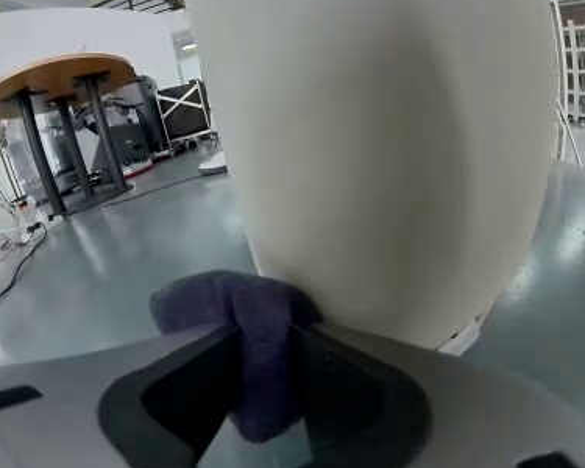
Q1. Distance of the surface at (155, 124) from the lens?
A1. It's roughly 216.6 centimetres from the lens.

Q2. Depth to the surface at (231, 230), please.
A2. The surface at (231, 230) sits about 53.3 centimetres away.

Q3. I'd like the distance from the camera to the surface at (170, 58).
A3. I'd say 250.7 centimetres.

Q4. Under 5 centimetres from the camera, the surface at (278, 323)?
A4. nope

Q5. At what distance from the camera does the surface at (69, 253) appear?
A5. I'd estimate 51.8 centimetres.

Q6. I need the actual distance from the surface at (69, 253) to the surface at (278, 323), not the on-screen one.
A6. Roughly 76.6 centimetres.

